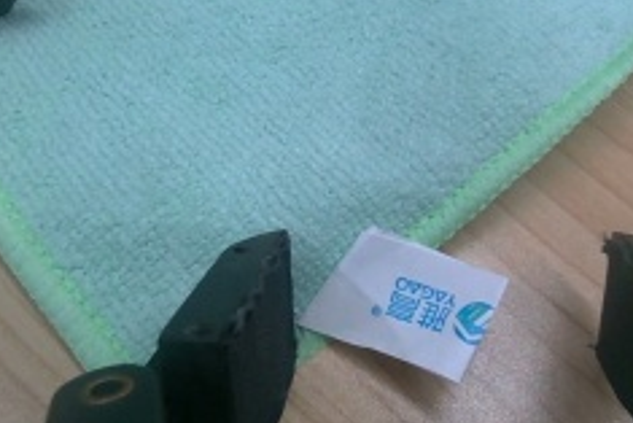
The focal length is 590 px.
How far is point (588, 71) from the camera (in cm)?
13.1
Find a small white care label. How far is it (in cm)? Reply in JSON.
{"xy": [405, 303], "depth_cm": 10.7}
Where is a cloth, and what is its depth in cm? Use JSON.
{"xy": [246, 76], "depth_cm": 11.7}
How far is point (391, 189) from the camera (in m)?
0.103
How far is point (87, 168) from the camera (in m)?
0.104
